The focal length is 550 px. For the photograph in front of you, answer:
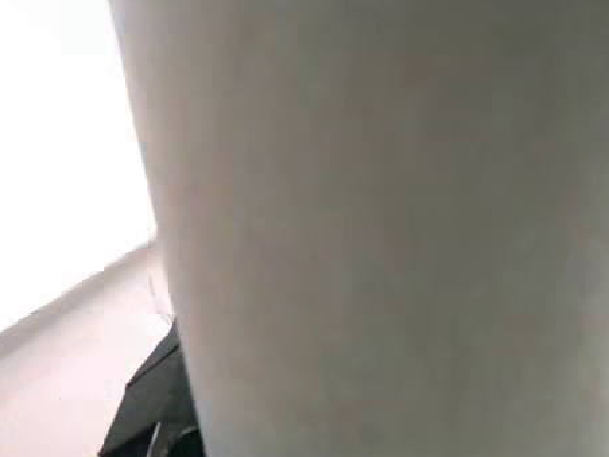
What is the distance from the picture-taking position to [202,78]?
1.68 inches

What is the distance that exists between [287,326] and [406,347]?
0.035 ft

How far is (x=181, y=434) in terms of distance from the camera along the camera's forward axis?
6.7 centimetres

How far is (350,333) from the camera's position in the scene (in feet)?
0.16

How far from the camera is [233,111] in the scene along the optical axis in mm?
43

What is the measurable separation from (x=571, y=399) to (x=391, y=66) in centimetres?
3.8

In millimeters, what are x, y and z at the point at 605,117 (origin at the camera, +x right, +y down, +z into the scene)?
(22, -8, 39)

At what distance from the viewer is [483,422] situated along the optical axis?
0.177 ft

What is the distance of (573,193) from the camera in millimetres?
42

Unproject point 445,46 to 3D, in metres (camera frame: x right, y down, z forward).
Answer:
(0.010, -0.012, 0.037)

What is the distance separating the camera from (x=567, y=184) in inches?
1.64

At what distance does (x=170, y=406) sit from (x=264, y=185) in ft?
0.13

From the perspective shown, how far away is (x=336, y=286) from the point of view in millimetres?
48

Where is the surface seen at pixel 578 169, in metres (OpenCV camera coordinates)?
(0.021, -0.004, 0.041)

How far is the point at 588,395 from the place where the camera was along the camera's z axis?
54mm
